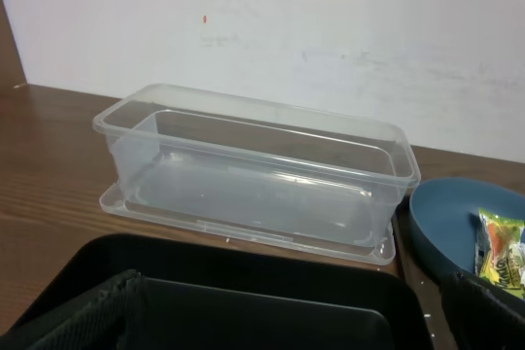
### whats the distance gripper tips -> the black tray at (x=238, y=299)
Looks like 19.5 cm.

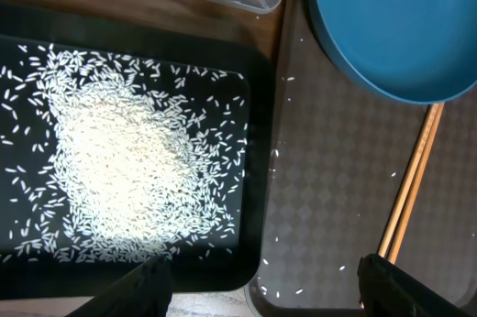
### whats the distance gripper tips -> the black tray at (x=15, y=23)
Looks like 23.7 cm.

